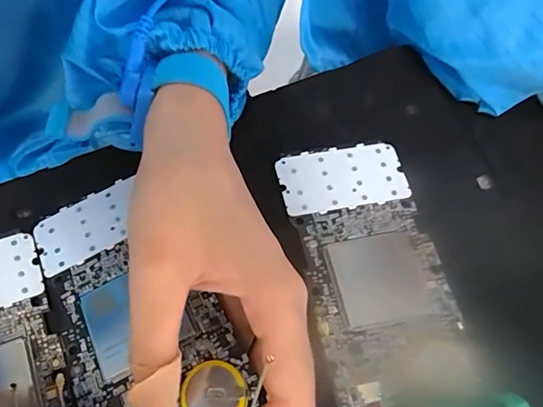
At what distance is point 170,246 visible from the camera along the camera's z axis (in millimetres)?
152

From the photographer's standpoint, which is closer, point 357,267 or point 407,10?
point 357,267

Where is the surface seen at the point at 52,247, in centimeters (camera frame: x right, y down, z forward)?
(-10.5, 2.1, 20.9)

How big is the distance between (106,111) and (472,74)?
0.18 metres

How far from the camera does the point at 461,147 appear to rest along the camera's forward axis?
10.28 inches

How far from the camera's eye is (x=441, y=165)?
0.26 meters

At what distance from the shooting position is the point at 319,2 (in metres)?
0.52

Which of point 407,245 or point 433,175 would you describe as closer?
point 407,245

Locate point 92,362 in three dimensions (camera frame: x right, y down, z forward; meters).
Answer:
(-0.073, 0.065, 0.179)

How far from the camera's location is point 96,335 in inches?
7.24

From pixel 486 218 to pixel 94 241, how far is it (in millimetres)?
200

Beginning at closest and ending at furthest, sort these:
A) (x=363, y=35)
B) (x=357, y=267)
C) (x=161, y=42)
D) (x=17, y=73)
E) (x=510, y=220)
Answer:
1. (x=161, y=42)
2. (x=357, y=267)
3. (x=510, y=220)
4. (x=17, y=73)
5. (x=363, y=35)

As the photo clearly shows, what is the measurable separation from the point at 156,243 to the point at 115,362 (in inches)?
2.39

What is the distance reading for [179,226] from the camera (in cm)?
15.5

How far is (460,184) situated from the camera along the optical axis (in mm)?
261

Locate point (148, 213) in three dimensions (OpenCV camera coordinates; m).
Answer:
(-0.044, 0.004, 0.158)

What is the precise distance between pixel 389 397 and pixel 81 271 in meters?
0.14

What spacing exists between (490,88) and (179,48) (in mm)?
153

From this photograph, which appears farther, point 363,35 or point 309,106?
point 363,35

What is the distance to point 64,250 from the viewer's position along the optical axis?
0.21 meters

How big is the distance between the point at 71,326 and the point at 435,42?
0.727 feet

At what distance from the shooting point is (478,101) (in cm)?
26.6

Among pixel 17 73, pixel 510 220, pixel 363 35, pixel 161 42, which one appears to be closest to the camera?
pixel 161 42
